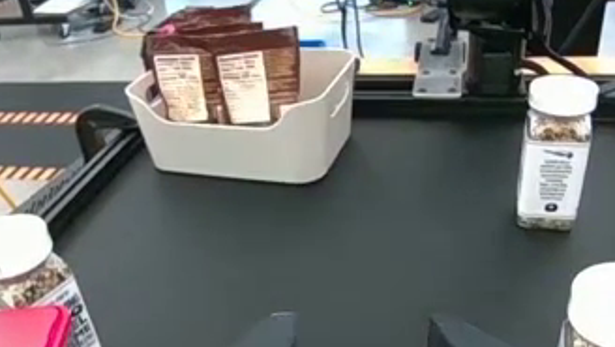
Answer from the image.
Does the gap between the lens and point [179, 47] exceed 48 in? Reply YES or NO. NO
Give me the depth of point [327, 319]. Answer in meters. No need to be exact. 0.40 m
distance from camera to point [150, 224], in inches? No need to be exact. 20 in
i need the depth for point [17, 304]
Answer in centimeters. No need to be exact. 31 cm
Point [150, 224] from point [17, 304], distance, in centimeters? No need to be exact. 21 cm
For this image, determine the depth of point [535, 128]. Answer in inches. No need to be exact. 17 in
